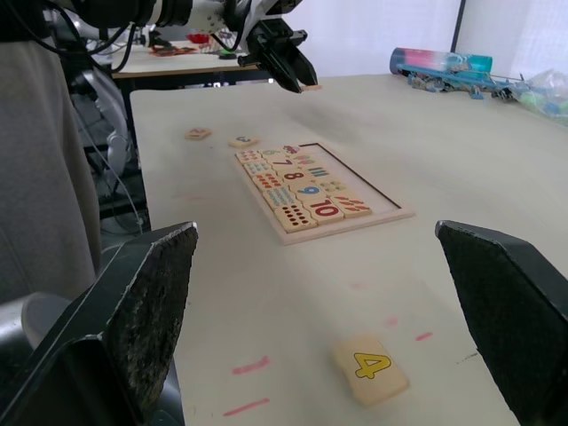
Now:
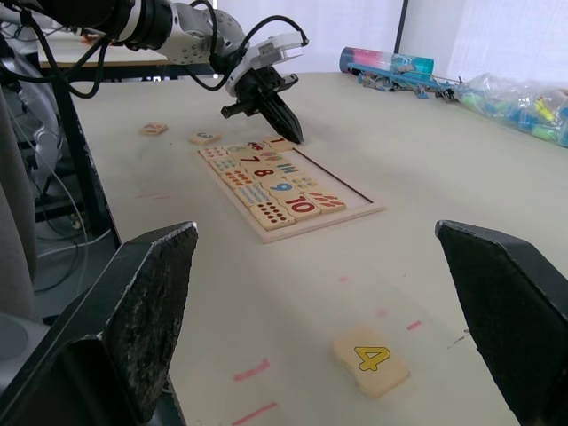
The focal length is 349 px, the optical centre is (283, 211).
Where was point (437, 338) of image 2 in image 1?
[446, 352]
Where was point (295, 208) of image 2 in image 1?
[318, 211]
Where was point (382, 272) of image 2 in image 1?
[399, 279]
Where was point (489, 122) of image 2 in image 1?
[551, 124]
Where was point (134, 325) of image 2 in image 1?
on the gripper
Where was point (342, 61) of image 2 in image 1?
[392, 62]
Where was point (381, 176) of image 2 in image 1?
[415, 181]
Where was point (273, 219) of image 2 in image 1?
[295, 222]
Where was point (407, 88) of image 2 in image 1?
[461, 88]
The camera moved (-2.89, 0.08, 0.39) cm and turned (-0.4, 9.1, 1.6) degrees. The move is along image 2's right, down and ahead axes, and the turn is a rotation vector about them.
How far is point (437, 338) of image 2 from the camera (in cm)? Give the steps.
Same point in image 1: (446, 352)
Lens distortion: small
Without the rotation = (446, 352) rotated by (0.4, -9.1, -1.6) degrees = (386, 337)
Parallax in x = 386 - 437 = -51 px
Pixels from centre = 386 - 283 = 103 px
Depth = (focal length * move right - pixels from centre * move ahead) / parallax = (349 * (-2.89) - 103 * 0.39) / (-51) = (-1008.61 - 40.17) / (-51) = -1048.78 / (-51) = 20.6 cm
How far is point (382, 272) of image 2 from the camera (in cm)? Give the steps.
Same point in image 1: (399, 279)
Lens distortion: small
Without the rotation = (399, 279) rotated by (0.4, -9.1, -1.6) degrees = (342, 272)
Parallax in x = 342 - 382 = -40 px
Pixels from centre = 342 - 283 = 59 px
Depth = (focal length * move right - pixels from centre * move ahead) / parallax = (349 * (-2.89) - 59 * 0.39) / (-40) = (-1008.61 - 23.01) / (-40) = -1031.62 / (-40) = 25.8 cm
